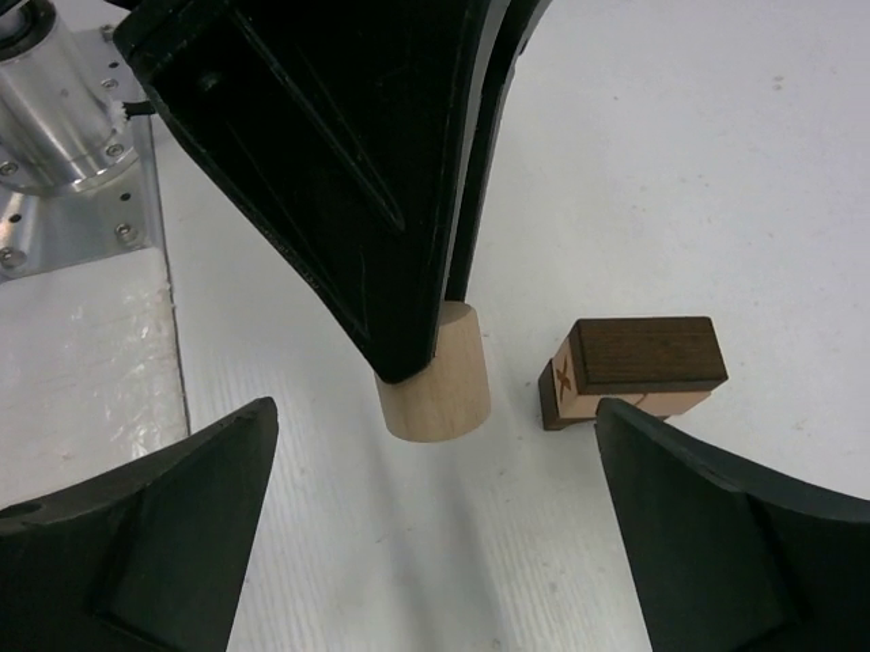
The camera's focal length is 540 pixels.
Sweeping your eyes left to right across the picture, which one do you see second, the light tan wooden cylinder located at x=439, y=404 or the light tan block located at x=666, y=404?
the light tan block
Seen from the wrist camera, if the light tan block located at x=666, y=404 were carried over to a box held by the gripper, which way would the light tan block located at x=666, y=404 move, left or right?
left
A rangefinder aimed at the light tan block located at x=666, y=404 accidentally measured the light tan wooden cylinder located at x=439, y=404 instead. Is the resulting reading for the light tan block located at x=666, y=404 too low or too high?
too low
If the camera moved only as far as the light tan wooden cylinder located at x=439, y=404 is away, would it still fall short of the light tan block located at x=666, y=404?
yes
